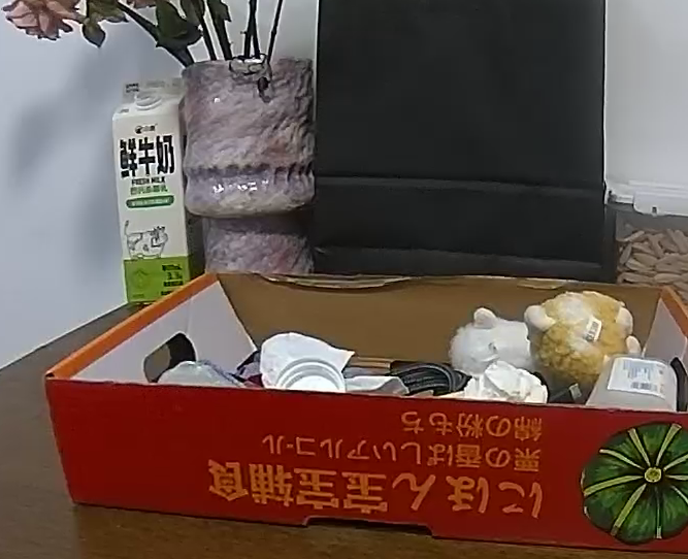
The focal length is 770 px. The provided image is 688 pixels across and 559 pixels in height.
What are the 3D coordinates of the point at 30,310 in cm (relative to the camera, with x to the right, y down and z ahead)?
(-43.4, 2.9, 100.5)

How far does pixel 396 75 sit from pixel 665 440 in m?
0.450

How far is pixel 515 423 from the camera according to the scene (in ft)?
1.022

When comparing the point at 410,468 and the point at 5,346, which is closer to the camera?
the point at 410,468

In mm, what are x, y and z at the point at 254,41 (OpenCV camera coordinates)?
(-84, -222, 685)

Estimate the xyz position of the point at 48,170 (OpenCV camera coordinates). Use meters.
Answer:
(-0.381, -0.153, 0.945)

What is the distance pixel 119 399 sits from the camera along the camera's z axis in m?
0.356

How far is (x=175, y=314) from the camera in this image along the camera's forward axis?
0.506 m

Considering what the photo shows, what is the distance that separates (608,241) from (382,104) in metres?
0.229

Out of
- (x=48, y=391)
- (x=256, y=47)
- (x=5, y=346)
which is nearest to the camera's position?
(x=48, y=391)

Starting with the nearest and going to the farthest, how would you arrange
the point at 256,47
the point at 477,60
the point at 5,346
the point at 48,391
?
the point at 48,391 < the point at 477,60 < the point at 256,47 < the point at 5,346

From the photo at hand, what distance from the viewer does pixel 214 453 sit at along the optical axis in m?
0.351

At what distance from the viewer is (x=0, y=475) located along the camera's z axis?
42.6 centimetres

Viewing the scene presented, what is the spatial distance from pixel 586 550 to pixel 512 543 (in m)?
0.035

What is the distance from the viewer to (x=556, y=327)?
0.403 meters

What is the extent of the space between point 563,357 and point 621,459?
0.103m

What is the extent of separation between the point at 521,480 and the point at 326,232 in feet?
1.383

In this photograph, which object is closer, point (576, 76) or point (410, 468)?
point (410, 468)

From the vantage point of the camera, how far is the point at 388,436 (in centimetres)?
32.7

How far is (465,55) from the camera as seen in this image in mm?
640

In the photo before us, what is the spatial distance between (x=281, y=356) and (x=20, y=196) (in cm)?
67.0

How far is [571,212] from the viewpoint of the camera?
628mm

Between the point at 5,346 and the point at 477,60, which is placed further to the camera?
the point at 5,346
